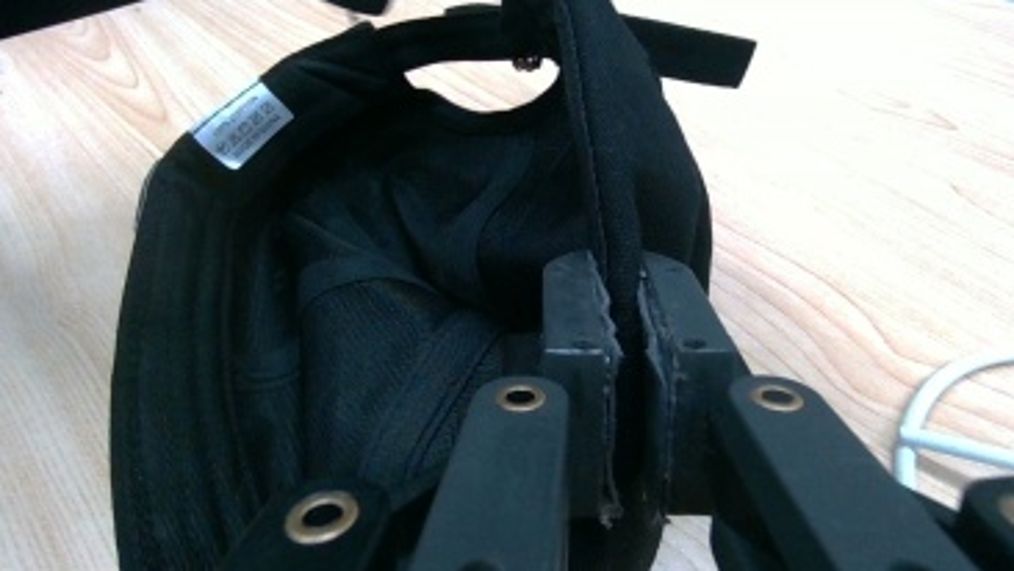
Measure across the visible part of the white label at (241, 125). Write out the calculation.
Actual span ~ 2.8 cm
Edges: (211, 153), (275, 96)
Apparent span = sqrt((275 - 211)**2 + (153 - 96)**2) = 86 px
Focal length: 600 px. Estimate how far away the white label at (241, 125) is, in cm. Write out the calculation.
Depth = focal length * actual span / apparent span = 600 * 2.8 / 86 = 19.5 cm
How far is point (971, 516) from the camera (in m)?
0.05
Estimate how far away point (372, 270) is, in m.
0.17
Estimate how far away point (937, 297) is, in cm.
22.7
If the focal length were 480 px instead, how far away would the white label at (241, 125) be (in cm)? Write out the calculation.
Depth = focal length * actual span / apparent span = 480 * 2.8 / 86 = 15.6 cm
